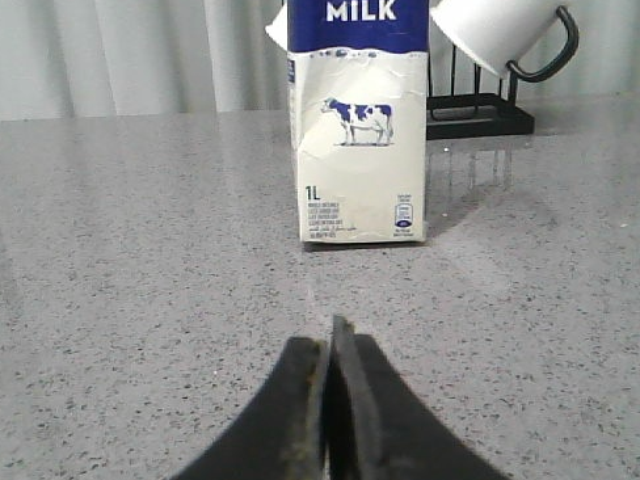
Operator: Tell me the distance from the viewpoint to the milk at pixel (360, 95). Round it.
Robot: roughly 34 cm
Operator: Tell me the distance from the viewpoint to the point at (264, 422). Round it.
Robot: roughly 9 cm
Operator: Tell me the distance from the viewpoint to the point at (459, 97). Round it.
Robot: roughly 70 cm
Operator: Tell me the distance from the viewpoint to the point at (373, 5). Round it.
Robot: roughly 33 cm
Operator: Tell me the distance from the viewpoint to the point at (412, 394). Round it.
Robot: roughly 10 cm
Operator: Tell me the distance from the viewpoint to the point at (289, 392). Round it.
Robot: roughly 9 cm
